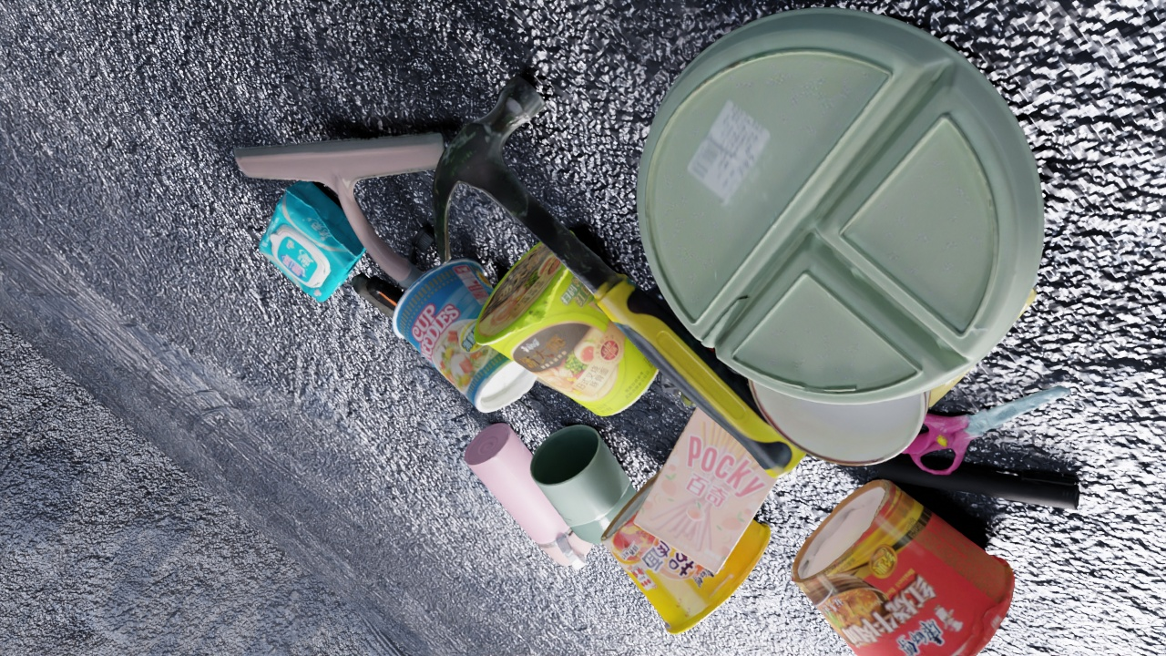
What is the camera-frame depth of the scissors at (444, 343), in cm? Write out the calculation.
Edges: (363, 274), (490, 412)
Actual span parallel to the image plane ≈ 18.7 cm
Apparent span = √((490 − 363)² + (412 − 274)²) = 188 px
Focal length ≈ 840 px
Depth = focal length × actual span / apparent span = 840 × 18.7 / 188 = 83.6 cm
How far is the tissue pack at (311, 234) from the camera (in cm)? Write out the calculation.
Edges: (276, 206), (348, 275)
Actual span parallel to the image plane ≈ 10.1 cm
Apparent span = √((348 − 276)² + (275 − 206)²) = 100 px
Depth = focal length × actual span / apparent span = 840 × 10.1 / 100 = 84.8 cm
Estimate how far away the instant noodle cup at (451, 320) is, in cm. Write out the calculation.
Edges: (415, 280), (531, 388)
Actual span parallel to the image plane ≈ 13.7 cm
Apparent span = √((531 − 415)² + (388 − 280)²) = 158 px
Depth = focal length × actual span / apparent span = 840 × 13.7 / 158 = 72.8 cm
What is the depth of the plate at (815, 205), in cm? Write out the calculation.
Edges: (637, 205), (1043, 205)
Actual span parallel to the image plane ≈ 22.5 cm
Apparent span = 1043 − 637 = 406 px
Depth = focal length × actual span / apparent span = 840 × 22.5 / 406 = 46.6 cm
